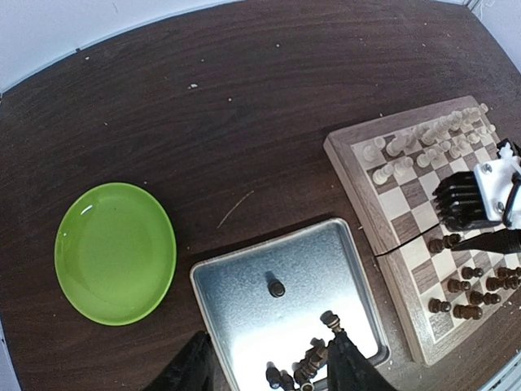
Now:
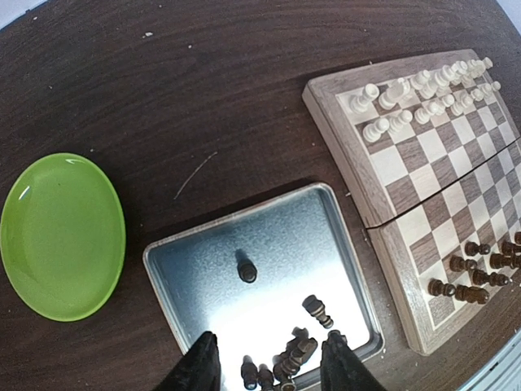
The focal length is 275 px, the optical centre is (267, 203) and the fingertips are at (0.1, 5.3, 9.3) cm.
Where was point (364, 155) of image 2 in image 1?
[373, 195]
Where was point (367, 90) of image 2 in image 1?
[375, 141]
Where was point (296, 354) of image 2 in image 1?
[314, 360]
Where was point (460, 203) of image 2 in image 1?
[456, 234]
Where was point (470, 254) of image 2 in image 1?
[467, 277]
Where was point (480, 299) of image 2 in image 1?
[475, 315]
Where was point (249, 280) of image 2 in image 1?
[279, 294]
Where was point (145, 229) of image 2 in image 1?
[191, 251]
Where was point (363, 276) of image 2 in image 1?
[372, 296]
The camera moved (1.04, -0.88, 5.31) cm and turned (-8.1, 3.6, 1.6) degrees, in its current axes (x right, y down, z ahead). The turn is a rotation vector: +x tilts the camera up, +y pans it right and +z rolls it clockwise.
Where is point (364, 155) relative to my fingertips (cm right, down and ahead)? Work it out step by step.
Match in image 1: (373, 195)
Lens distortion: too large to triangulate
Depth by eye ~ 22.5 cm
Right of the camera ~ 8.3 cm
Down from the camera ~ -4.1 cm
From the fingertips = (right, down, depth) - fingertips = (8.3, -4.1, 22.5) - (0.1, 5.3, 9.3) = (8.2, -9.4, 13.2) cm
Would closing now pinch that exact spot? no
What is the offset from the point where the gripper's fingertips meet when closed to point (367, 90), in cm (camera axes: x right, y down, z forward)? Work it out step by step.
Match in image 1: (375, 141)
Lens distortion: noticeable, but triangulation still works here
Without the rotation = (375, 141) rotated by (8.1, -3.6, -1.6) degrees = (357, 98)
Shift in x = 357 - 367 = -10 px
Pixels from centre = 357 - 267 = 90 px
Depth = (focal length * move right - pixels from centre * move ahead) / shift = (275 * 1.04 - 90 * 5.31) / (-10) = (286 - 477.9) / (-10) = -191.9 / (-10) = 19.2 cm
Right of the camera ~ 7.8 cm
Down from the camera ~ -8.8 cm
From the fingertips = (right, down, depth) - fingertips = (7.8, -8.8, 19.2) - (0.1, 5.3, 9.3) = (7.7, -14.1, 9.9) cm
Would closing now pinch that exact spot? no
